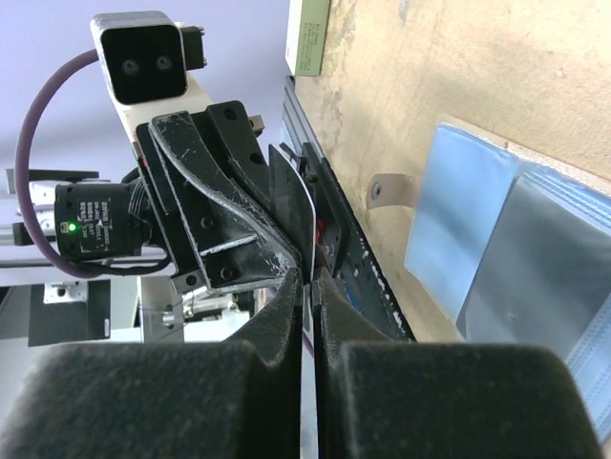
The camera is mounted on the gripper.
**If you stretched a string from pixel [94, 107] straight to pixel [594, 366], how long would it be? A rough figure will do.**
0.72 metres

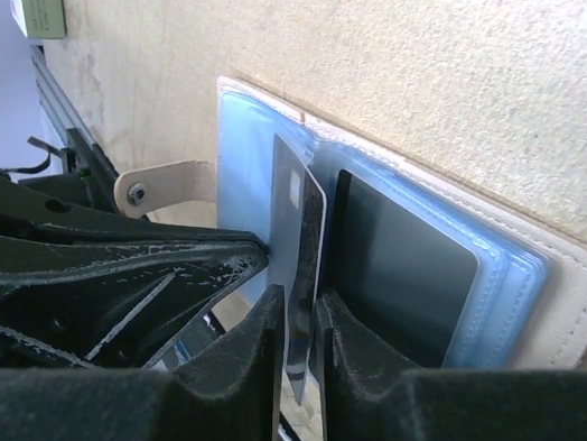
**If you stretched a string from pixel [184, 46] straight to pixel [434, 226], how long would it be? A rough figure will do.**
0.17 metres

